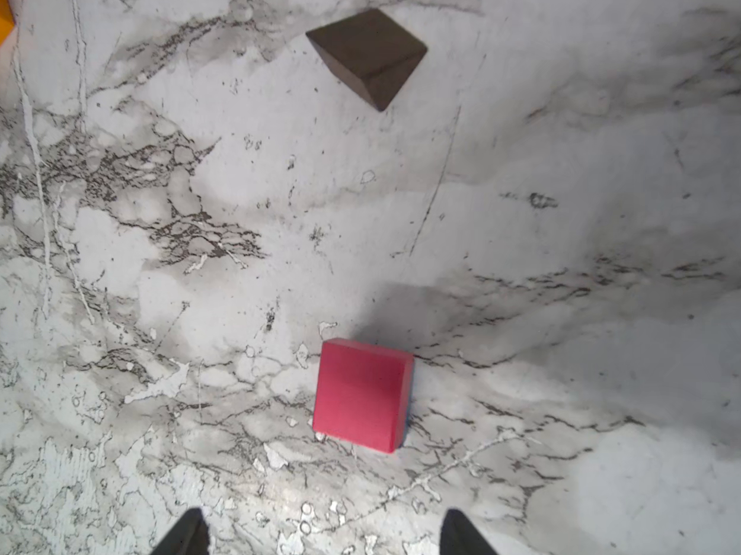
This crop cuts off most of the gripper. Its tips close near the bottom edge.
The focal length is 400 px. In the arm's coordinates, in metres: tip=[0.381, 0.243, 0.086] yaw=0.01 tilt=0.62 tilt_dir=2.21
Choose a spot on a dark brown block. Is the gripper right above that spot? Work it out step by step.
Dark brown block: at (367, 47)
Going straight down, the gripper lands at: (389, 443)
Gap right in the image ≈ -0.002 m
Gap up in the image ≈ 0.139 m
Image right, in the arm's axes = (cos(yaw), sin(yaw)) = (cos(0.01), sin(0.01)) = (1.000, 0.010)
Image up, in the arm's axes = (-sin(yaw), cos(yaw)) = (-0.010, 1.000)
Move = gap right × image right + gap up × image up = -0.002 × (1.000, 0.010) + 0.139 × (-0.010, 1.000) = (-0.003, 0.139) m
New position = tip + move = (0.381, 0.243) + (-0.003, 0.139) = (0.378, 0.382) m
Length of the move = √((-0.003)² + 0.139²) = 0.139 m
Lined up (within 0.02 m)? 0.139 ≥ 0.02, so no
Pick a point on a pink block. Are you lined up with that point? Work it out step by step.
Pink block: at (363, 373)
Going straight down, the gripper lands at: (389, 443)
Gap right in the image ≈ -0.002 m
Gap up in the image ≈ 0.031 m
Image right, in the arm's axes = (cos(yaw), sin(yaw)) = (cos(0.01), sin(0.01)) = (1.000, 0.010)
Image up, in the arm's axes = (-sin(yaw), cos(yaw)) = (-0.010, 1.000)
Move = gap right × image right + gap up × image up = -0.002 × (1.000, 0.010) + 0.031 × (-0.010, 1.000) = (-0.002, 0.031) m
New position = tip + move = (0.381, 0.243) + (-0.002, 0.031) = (0.379, 0.274) m
Length of the move = √((-0.002)² + 0.031²) = 0.031 m
Lined up (within 0.02 m)? 0.031 ≥ 0.02, so no
